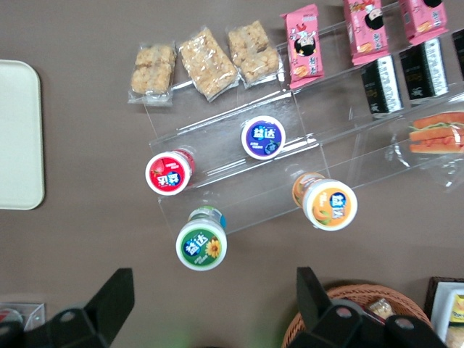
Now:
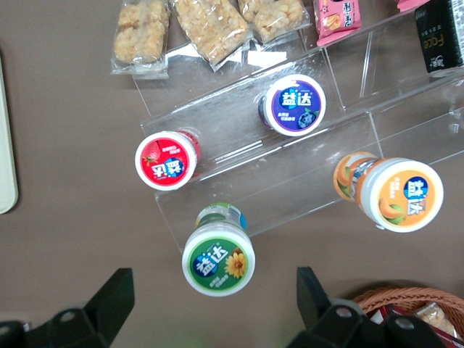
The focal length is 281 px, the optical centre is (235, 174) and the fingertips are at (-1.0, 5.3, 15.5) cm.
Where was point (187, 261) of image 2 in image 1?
[179, 244]
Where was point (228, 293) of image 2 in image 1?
[207, 269]
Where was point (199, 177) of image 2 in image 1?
[192, 186]
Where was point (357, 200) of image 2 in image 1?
[302, 207]
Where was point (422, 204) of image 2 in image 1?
[342, 211]
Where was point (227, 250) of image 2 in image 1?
[207, 238]
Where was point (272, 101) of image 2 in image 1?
[246, 134]
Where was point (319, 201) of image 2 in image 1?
[282, 209]
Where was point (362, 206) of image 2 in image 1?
[304, 211]
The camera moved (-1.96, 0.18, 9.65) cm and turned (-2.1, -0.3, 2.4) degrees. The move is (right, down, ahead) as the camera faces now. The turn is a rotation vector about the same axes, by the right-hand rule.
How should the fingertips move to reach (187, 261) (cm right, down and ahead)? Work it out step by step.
Match in image 1: (179, 244)
Lens distortion: small
Without the rotation = (179, 244) rotated by (2.1, 0.3, -2.4) degrees = (184, 235)
Disparity in y = 235 - 261 = -26 px
Pixels from centre = 235 - 174 = 61 px
Depth = (focal length * move down - pixels from centre * move ahead) / disparity = (281 * 0.18 - 61 * 9.65) / (-26) = (50.58 - 588.65) / (-26) = -538.07 / (-26) = 20.7 cm
Right of the camera = (x - centre x) * depth / focal length = (187 - 235) * 20.7 / 281 = -3.5 cm
Down from the camera = (y - centre y) * depth / focal length = (261 - 174) * 20.7 / 281 = 6.4 cm
Offset = (right, down, depth) - fingertips = (-3.5, 6.4, 20.7) - (-1.0, 5.3, 15.5) = (-2.5, 1.1, 5.2) cm
Between the fingers? no
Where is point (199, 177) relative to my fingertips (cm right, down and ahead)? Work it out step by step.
Match in image 1: (192, 186)
Lens distortion: small
Without the rotation = (192, 186) rotated by (2.1, 0.3, -2.4) degrees = (194, 177)
Disparity in x = 194 - 199 = -5 px, too small to triangulate
Estimated depth ~ 28.4 cm
Right of the camera = (x - centre x) * depth / focal length = (199 - 235) * 28.4 / 281 = -3.6 cm
Down from the camera = (y - centre y) * depth / focal length = (177 - 174) * 28.4 / 281 = 0.3 cm
Offset = (right, down, depth) - fingertips = (-3.6, 0.3, 28.4) - (-1.0, 5.3, 15.5) = (-2.6, -5.0, 12.9) cm
Between the fingers? no
